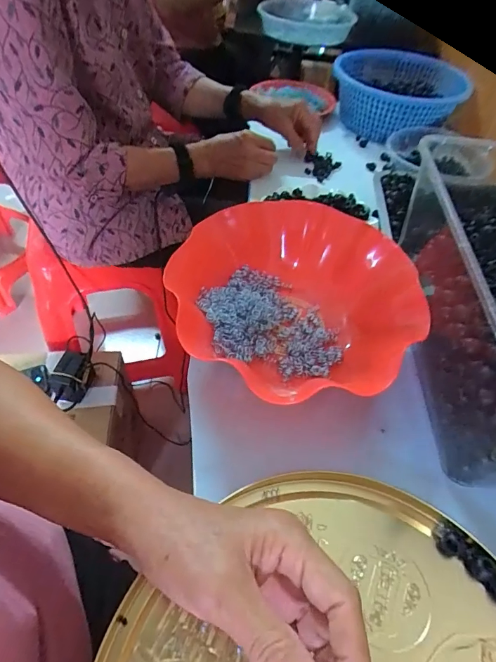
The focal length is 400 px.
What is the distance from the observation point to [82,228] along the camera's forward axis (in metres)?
0.70

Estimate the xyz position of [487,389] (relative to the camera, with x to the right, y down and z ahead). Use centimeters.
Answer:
(16.1, 4.0, 27.1)

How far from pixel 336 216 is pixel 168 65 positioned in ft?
2.05

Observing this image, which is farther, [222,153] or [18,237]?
[18,237]

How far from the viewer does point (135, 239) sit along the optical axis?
2.369 ft

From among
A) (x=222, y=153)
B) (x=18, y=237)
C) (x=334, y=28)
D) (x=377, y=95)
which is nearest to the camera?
(x=222, y=153)

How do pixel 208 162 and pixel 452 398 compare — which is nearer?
pixel 452 398

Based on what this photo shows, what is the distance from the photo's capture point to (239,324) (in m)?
0.38

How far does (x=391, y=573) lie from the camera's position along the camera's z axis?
0.938 feet

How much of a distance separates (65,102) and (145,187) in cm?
19.6

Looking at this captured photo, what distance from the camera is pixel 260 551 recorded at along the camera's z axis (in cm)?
20.2

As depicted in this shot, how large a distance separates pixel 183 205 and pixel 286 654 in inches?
27.84

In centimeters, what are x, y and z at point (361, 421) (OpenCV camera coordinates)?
(10.1, 8.0, 35.9)

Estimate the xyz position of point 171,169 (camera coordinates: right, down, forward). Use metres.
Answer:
(-0.128, -0.271, 0.675)

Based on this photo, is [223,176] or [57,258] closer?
[223,176]

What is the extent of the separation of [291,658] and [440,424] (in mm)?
212

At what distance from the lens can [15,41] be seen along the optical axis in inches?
18.85

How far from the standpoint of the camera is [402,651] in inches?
10.22

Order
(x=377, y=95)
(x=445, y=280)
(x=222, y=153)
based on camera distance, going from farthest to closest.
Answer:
(x=377, y=95), (x=222, y=153), (x=445, y=280)

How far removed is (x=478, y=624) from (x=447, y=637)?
2.5cm

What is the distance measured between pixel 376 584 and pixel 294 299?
0.849ft

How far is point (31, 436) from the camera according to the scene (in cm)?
26.9

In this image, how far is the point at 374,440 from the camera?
0.35 m
